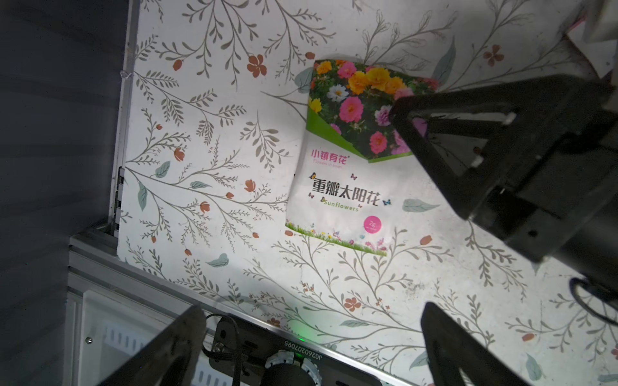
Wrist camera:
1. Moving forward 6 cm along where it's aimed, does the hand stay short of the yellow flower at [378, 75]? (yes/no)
yes
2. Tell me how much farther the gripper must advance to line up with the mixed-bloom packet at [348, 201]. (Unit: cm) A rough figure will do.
12
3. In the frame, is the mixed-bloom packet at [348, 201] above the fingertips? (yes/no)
yes
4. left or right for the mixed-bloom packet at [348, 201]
right
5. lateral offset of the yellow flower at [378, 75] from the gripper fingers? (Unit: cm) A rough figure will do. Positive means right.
6
